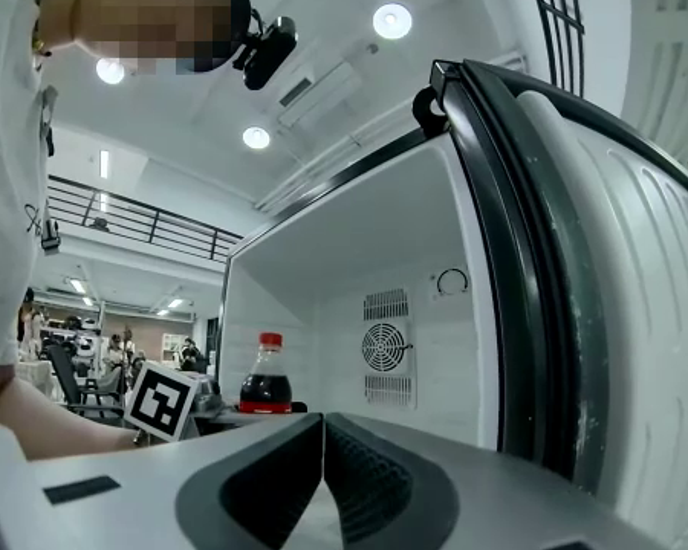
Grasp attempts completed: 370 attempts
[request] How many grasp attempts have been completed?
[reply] A total of 370 grasp attempts have been completed.
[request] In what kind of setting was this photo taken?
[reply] It was taken indoors, in a large room with a high ceiling and a railed upper level.
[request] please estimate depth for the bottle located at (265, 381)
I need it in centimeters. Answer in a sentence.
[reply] The camera is separated from the bottle located at (265, 381) by 23.2cm.
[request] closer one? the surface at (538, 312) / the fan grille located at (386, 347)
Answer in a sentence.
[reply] The nearer to the camera, of the surface at (538, 312) and the fan grille located at (386, 347), is the surface at (538, 312).
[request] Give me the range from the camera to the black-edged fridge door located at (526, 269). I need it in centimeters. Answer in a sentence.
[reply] From the lens, the black-edged fridge door located at (526, 269) is about 8.2cm away.
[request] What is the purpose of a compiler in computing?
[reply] A compiler translates source code written in a programming language into a lower-level form, such as machine code.
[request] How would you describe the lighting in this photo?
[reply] The scene is brightly lit by artificial ceiling lights.
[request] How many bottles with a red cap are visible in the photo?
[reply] Only one
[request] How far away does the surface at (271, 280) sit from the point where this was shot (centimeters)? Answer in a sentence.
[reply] Relative to the camera, the surface at (271, 280) sits at a depth of 43.2cm.
